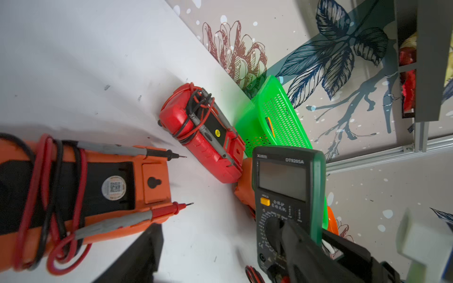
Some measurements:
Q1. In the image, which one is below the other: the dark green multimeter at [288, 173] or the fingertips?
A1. The fingertips

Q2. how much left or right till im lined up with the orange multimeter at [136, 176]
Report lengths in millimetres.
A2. Left 88 millimetres

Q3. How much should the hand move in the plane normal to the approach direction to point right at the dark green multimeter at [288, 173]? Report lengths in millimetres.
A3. Right 74 millimetres, then down 27 millimetres

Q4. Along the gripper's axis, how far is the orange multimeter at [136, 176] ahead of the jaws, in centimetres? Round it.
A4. Roughly 6 centimetres

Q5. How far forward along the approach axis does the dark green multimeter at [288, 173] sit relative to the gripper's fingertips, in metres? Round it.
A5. Roughly 0.08 metres

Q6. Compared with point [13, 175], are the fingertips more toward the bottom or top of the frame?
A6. Bottom

